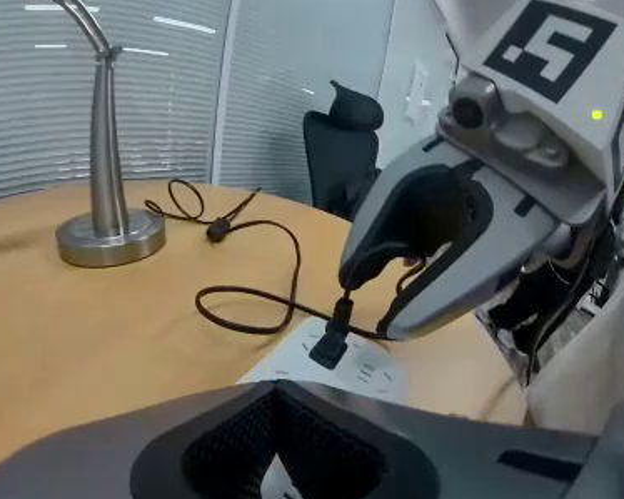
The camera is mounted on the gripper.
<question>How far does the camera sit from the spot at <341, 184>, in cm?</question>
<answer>106.4</answer>
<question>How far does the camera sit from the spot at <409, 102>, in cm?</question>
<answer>188.4</answer>
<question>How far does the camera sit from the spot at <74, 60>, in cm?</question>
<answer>38.4</answer>
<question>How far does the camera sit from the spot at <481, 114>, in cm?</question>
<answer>11.3</answer>
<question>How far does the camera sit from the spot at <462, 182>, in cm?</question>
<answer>12.5</answer>
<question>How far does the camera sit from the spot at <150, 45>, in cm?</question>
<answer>51.8</answer>
